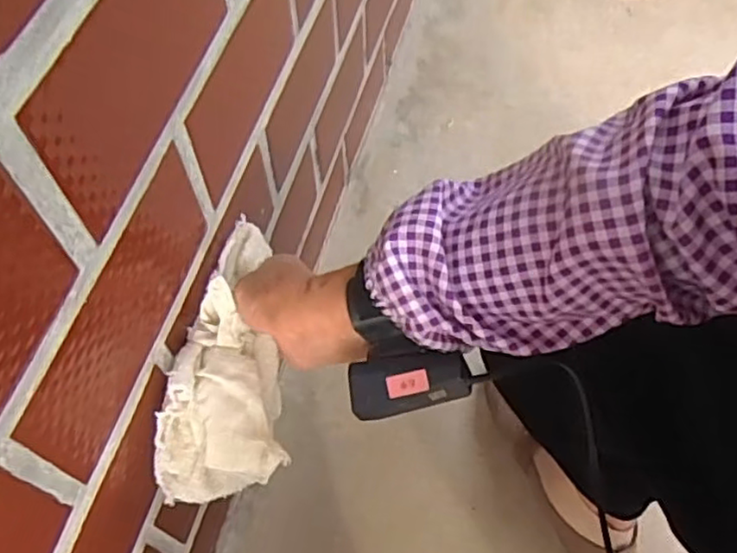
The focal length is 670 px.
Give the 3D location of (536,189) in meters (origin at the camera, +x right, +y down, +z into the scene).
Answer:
(0.084, -0.043, 0.335)

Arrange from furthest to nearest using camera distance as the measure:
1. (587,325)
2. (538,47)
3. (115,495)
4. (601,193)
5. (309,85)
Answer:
1. (538,47)
2. (309,85)
3. (115,495)
4. (587,325)
5. (601,193)

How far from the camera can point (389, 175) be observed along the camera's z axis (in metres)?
0.952

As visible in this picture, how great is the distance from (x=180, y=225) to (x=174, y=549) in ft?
0.956

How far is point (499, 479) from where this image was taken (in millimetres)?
743

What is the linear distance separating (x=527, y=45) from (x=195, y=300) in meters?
0.820

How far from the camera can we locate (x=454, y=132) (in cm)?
99.3

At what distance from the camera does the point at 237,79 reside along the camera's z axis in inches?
20.80

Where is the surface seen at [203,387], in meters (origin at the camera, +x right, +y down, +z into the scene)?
(-0.116, 0.078, 0.471)

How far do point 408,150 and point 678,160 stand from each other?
2.327ft

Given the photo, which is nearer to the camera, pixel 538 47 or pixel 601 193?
pixel 601 193

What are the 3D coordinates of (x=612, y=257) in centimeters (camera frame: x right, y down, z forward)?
(10.8, -0.8, 29.8)

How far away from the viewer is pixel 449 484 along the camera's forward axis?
0.742m

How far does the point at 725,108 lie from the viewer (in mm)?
256

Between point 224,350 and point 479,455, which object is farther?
point 479,455

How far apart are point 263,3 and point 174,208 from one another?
0.592 ft

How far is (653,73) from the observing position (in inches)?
42.96

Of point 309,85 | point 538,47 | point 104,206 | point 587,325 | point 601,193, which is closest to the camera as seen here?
point 601,193

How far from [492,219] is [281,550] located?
0.504m

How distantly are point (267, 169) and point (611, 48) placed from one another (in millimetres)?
761

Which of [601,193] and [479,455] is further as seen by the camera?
[479,455]

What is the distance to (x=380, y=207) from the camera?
3.010 ft

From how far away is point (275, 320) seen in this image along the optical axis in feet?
1.429
